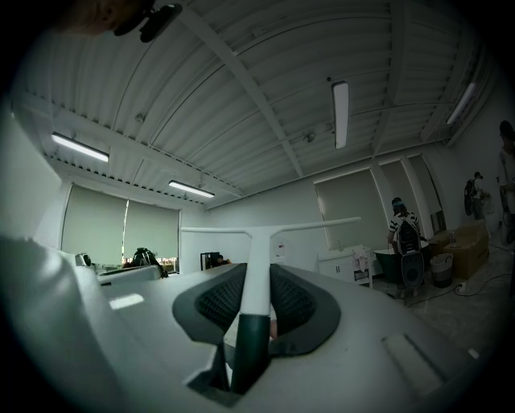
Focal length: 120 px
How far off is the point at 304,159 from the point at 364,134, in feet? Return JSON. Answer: {"answer_ft": 4.4}
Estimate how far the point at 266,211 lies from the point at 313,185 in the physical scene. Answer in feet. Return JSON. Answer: {"answer_ft": 4.6}
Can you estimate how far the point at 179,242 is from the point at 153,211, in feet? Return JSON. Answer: {"answer_ft": 4.1}
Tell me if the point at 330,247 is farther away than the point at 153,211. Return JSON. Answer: {"answer": false}
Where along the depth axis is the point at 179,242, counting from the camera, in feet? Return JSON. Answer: {"answer_ft": 10.8}
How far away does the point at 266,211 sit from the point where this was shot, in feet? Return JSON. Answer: {"answer_ft": 10.7}
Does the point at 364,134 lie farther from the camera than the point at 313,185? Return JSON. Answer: {"answer": false}
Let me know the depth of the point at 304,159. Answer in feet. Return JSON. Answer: {"answer_ft": 8.0}
